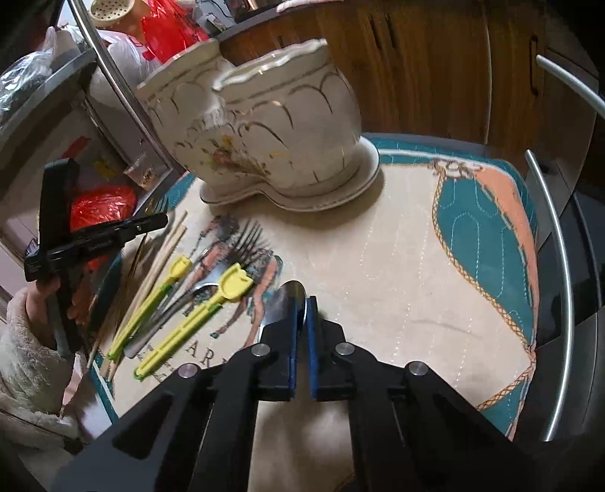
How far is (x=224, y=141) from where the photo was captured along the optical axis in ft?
0.48

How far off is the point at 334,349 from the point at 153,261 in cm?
23.4

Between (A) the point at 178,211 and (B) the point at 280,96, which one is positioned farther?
(A) the point at 178,211

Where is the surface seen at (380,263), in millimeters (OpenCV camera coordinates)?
(50, 9, 138)

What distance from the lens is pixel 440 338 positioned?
10.0 centimetres

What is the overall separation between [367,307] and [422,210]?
0.08 meters

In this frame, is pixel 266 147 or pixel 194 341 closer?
pixel 266 147

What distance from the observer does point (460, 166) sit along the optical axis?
15.6cm

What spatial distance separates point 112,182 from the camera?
1.695ft

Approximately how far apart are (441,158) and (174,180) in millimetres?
592

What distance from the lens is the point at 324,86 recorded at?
0.11 metres

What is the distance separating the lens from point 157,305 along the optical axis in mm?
184

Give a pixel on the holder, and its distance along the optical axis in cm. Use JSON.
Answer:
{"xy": [287, 125], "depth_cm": 11.4}

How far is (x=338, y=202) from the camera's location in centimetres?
15.4

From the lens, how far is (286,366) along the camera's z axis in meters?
0.07

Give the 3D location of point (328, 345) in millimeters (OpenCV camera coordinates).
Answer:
(11, 38, 85)

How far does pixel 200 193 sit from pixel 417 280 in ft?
0.71

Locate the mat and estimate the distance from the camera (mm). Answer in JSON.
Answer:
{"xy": [397, 265], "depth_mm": 133}

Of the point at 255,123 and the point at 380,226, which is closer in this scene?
the point at 255,123
